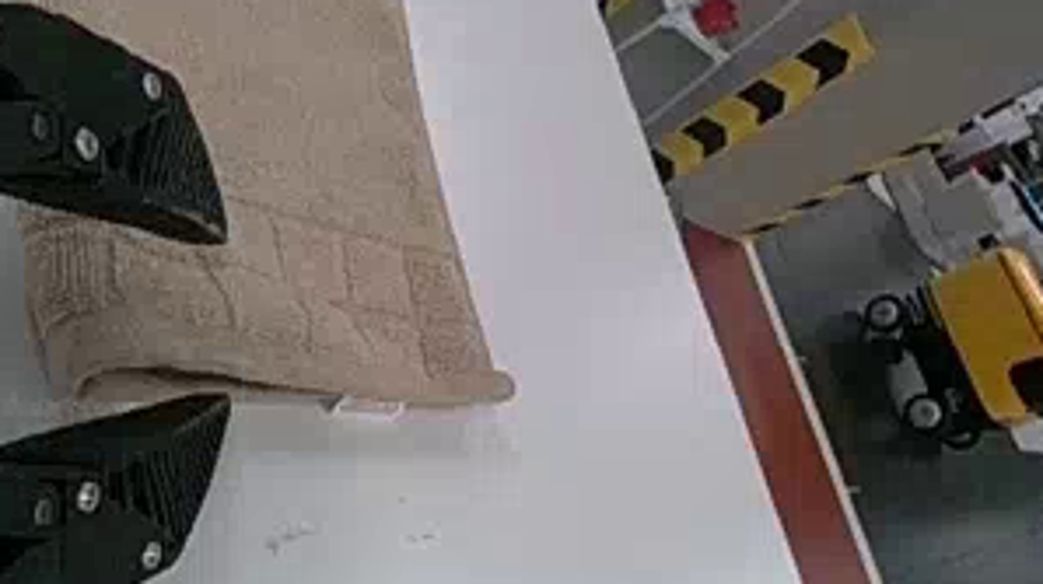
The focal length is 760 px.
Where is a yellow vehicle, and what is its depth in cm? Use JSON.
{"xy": [981, 330], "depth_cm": 343.4}
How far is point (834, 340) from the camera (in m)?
3.483
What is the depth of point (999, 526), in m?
4.123
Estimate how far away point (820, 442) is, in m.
2.788
